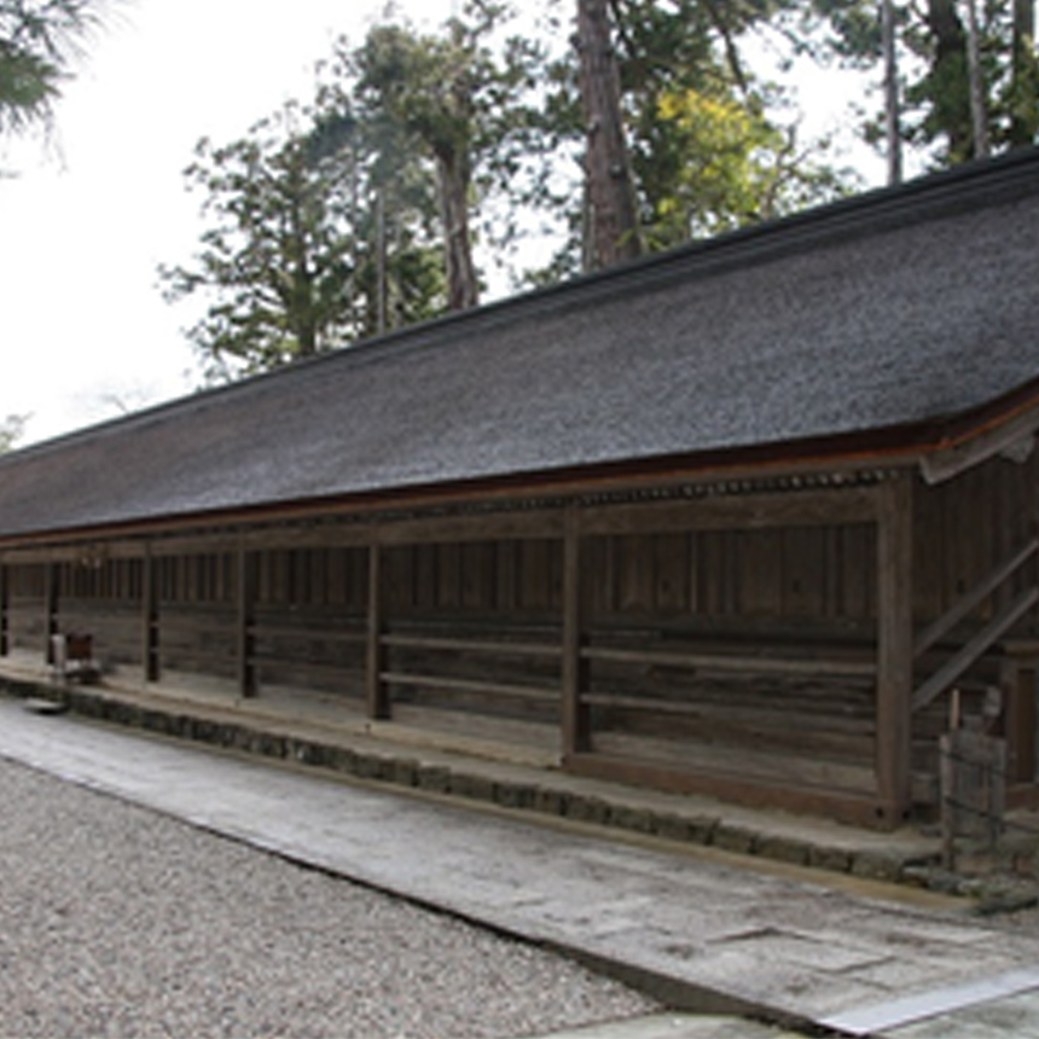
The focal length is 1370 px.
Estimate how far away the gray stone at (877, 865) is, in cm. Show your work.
Endpoints: (853, 860), (902, 869)
Actual size ≈ 26.0 cm
Apparent size = sqrt((902 - 853)^2 + (869 - 860)^2) = 50 px
Depth = focal length * actual size / apparent size = 1370 * 26.0 / 50 = 712.4 cm
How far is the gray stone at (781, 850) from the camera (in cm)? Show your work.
Endpoints: (752, 843), (809, 853)
Actual size ≈ 32.4 cm
Apparent size = sqrt((809 - 752)^2 + (853 - 843)^2) = 58 px
Depth = focal length * actual size / apparent size = 1370 * 32.4 / 58 = 765.3 cm
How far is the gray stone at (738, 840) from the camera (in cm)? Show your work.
Endpoints: (714, 833), (756, 842)
Actual size ≈ 24.8 cm
Apparent size = sqrt((756 - 714)^2 + (842 - 833)^2) = 43 px
Depth = focal length * actual size / apparent size = 1370 * 24.8 / 43 = 790.1 cm
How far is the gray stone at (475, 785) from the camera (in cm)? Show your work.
Endpoints: (448, 781), (498, 791)
Actual size ≈ 38.4 cm
Apparent size = sqrt((498 - 448)^2 + (791 - 781)^2) = 51 px
Depth = focal length * actual size / apparent size = 1370 * 38.4 / 51 = 1031.5 cm
